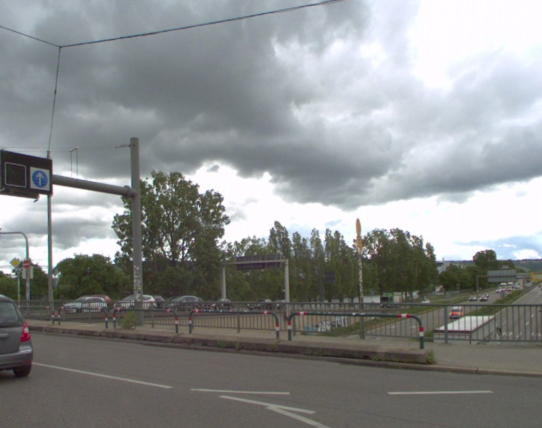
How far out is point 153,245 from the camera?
195ft

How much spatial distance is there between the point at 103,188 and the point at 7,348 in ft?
37.2

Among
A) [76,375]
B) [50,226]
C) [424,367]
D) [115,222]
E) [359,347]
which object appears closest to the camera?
[76,375]

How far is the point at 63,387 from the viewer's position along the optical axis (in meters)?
6.83

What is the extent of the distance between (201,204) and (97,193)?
2119 inches

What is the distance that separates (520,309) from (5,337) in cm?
1125

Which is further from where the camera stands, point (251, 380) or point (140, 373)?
point (140, 373)

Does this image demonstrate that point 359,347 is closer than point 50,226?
Yes

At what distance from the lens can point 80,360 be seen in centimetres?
962

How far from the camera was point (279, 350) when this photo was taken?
10.7 meters

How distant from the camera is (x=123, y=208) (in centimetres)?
6609

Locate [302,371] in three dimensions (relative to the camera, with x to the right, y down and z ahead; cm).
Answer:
(53, 292, 846)

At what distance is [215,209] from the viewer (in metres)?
67.7

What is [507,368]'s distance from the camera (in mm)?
8627

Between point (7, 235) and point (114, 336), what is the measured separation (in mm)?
22264

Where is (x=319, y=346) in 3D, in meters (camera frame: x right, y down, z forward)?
(1.00, 2.92, 10.21)

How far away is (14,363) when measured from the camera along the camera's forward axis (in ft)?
21.9

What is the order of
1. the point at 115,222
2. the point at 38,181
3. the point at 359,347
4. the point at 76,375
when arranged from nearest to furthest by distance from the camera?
the point at 76,375, the point at 359,347, the point at 38,181, the point at 115,222

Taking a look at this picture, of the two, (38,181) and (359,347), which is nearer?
(359,347)

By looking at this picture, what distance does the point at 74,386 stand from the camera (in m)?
6.92

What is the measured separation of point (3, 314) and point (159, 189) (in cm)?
6225

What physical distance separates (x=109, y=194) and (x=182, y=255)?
146 ft

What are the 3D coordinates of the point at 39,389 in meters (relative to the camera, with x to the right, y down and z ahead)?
(-3.79, 2.77, 6.67)
